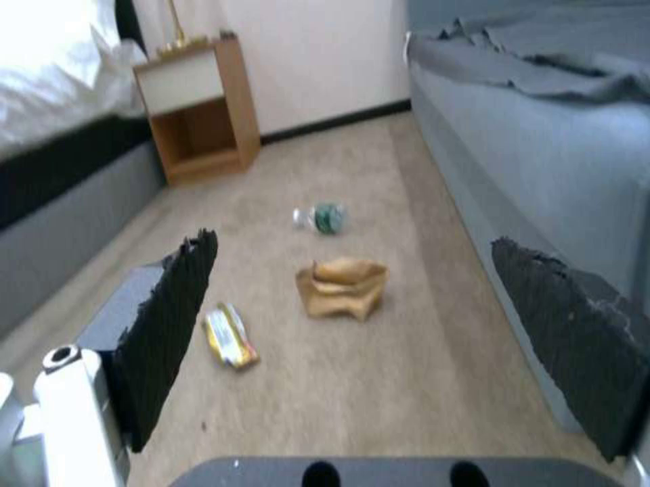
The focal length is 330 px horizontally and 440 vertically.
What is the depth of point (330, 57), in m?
1.674
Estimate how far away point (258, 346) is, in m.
0.665
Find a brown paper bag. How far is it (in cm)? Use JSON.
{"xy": [346, 285], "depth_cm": 67.4}
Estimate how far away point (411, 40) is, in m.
1.231
